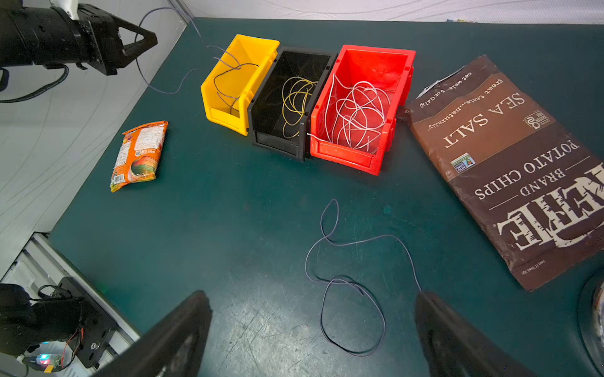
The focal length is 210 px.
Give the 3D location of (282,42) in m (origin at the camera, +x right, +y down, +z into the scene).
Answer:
(-0.070, -0.347, 0.559)

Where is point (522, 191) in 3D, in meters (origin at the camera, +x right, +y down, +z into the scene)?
(0.279, 0.010, 0.277)

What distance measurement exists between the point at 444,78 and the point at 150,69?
804mm

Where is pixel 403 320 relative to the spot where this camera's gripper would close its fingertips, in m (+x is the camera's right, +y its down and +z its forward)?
(0.123, 0.118, 0.185)

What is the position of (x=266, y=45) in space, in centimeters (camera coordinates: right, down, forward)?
(-9.2, -27.6, 45.3)

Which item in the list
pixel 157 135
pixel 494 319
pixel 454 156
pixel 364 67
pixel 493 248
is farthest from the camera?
pixel 157 135

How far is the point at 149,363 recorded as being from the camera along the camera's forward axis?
0.062 meters

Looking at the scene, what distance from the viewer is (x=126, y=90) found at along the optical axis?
62.6 centimetres

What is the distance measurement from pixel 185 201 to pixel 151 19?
0.560 metres

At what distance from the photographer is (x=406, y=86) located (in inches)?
13.55

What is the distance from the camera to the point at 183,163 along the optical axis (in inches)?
19.42

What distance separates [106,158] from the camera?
58.1 cm

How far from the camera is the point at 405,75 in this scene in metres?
0.319

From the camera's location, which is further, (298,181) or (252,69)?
(252,69)

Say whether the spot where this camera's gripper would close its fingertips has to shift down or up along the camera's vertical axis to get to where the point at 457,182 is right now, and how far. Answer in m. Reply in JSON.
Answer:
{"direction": "up", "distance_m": 0.052}

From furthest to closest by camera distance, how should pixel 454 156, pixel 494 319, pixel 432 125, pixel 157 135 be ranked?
pixel 157 135
pixel 432 125
pixel 454 156
pixel 494 319

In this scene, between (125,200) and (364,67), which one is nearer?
(364,67)

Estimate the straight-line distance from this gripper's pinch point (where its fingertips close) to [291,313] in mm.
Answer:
261

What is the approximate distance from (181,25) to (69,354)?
84.2 centimetres

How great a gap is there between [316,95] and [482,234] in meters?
0.308

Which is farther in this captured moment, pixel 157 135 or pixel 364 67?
pixel 157 135

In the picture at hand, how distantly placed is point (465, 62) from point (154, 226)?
0.690 metres

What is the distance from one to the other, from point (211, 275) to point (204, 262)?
0.027 m

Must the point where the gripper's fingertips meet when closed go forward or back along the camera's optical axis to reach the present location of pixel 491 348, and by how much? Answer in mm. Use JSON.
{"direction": "back", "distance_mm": 31}

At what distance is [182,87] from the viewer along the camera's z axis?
1.987ft

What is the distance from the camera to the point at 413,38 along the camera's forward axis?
45.0 cm

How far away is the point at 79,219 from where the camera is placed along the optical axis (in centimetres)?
52.3
